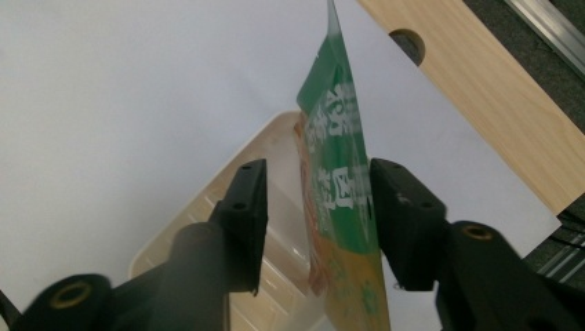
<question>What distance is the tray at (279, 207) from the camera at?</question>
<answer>Approx. 0.311m.</answer>
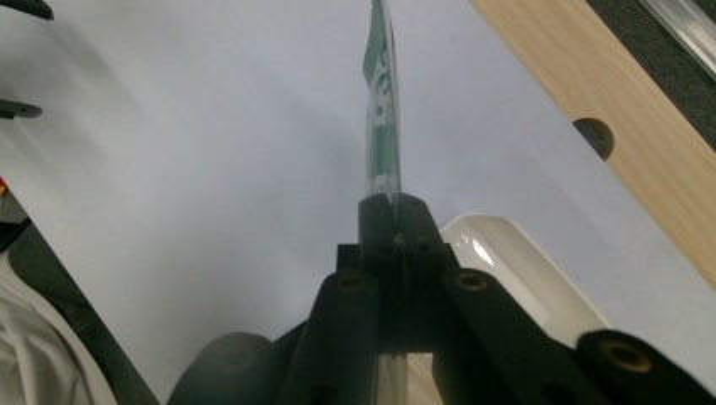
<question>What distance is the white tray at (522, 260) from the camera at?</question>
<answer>Approx. 0.332m.</answer>
